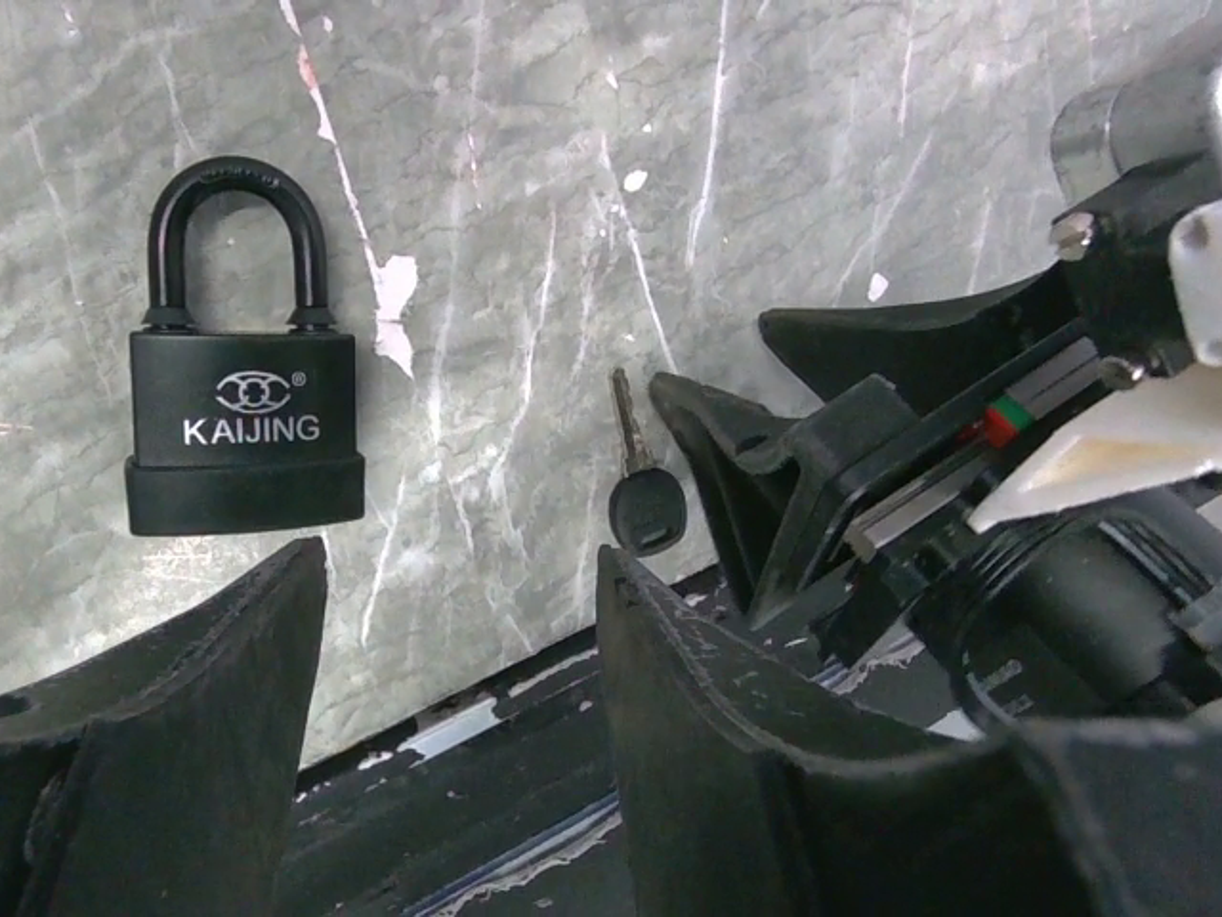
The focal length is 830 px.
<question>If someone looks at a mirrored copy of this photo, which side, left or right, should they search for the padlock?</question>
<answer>right</answer>
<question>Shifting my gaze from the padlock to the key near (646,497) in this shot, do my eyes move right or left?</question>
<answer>right</answer>
